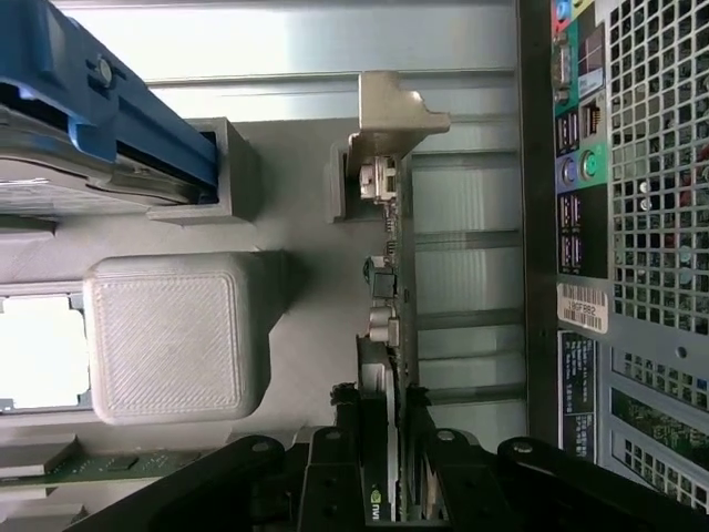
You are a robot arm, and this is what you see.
farther from camera: point (x=480, y=190) or point (x=312, y=483)?
point (x=480, y=190)

What distance is point (x=656, y=94) from the camera at?
5.4 inches

Is it point (x=499, y=154) or point (x=197, y=299) that's farther from the camera?
point (x=499, y=154)

Depth to point (x=505, y=30), please.
8.2 inches

I'm wondering how far point (x=480, y=190) is from point (x=567, y=410).
4.5 inches

Depth estimate for point (x=567, y=410), please.
8.2 inches

Determine the distance from point (x=656, y=94) to point (x=197, y=299).
5.9 inches

